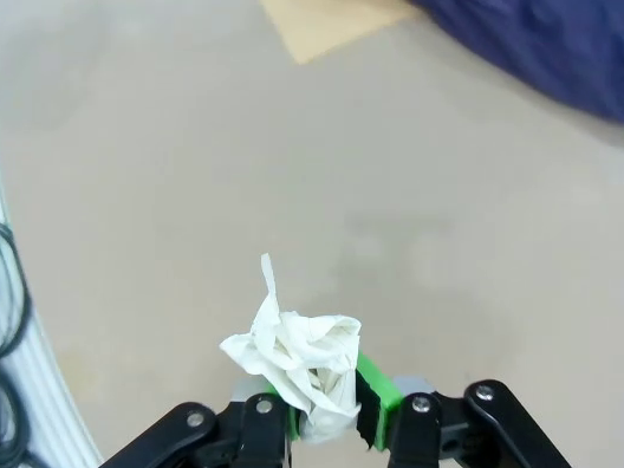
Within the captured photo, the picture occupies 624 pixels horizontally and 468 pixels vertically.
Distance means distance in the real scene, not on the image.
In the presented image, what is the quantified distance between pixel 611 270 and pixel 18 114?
622 millimetres

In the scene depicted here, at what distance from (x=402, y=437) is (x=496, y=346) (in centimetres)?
25.6

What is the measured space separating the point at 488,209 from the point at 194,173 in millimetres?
244

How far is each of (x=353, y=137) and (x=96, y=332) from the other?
289mm

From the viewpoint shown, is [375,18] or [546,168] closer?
[546,168]

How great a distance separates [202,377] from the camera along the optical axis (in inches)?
13.34

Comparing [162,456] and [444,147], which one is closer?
[162,456]

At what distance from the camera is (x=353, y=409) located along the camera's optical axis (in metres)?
0.110

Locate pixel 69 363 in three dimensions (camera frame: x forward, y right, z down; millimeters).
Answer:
(361, -238, 126)

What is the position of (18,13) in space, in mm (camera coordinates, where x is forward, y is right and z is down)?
(427, -399, -296)

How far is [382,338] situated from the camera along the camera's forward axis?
32.0 cm

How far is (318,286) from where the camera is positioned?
33.1cm

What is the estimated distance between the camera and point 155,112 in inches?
14.52

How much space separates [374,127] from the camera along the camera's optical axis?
1.100 feet

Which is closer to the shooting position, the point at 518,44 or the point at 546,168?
the point at 518,44

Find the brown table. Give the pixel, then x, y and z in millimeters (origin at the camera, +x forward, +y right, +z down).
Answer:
(184, 175), at (358, -110, -50)

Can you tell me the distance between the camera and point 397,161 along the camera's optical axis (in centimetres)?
33.0

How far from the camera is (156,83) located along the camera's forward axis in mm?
372
